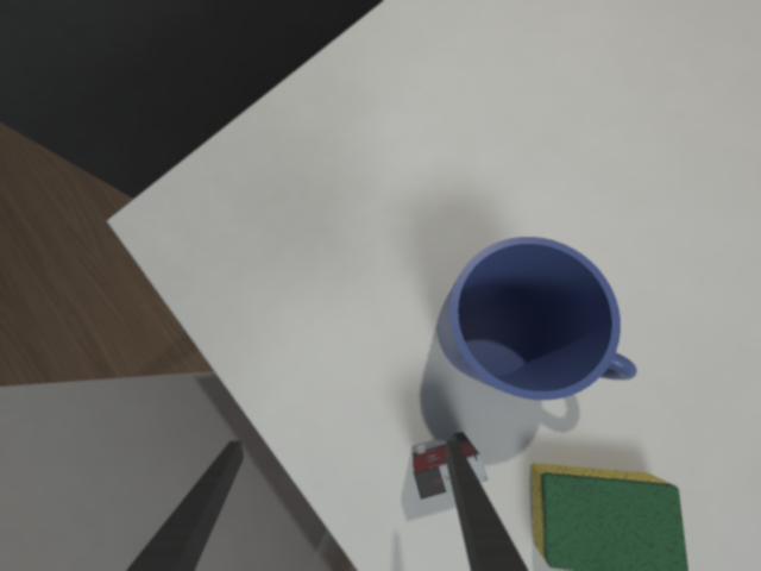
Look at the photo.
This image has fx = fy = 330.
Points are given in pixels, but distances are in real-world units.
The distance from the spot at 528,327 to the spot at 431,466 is 0.15m.
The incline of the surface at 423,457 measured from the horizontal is 90 deg.
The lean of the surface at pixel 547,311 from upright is 2 deg.
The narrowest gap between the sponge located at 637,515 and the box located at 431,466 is 0.05m.
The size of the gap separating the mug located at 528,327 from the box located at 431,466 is 0.04m.
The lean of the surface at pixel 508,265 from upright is 1 deg.
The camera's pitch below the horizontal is 77 deg.
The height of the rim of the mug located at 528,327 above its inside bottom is 0.11m.
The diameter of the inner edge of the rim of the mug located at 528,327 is 0.09m.
